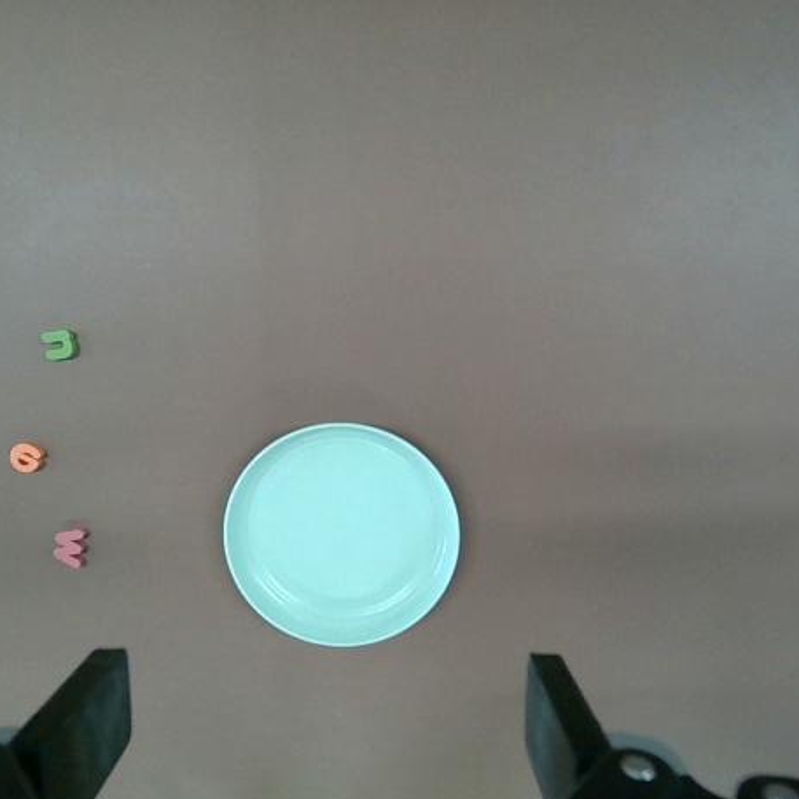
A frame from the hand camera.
the blue plate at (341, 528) along-axis offset from the fingertips:
416 millimeters
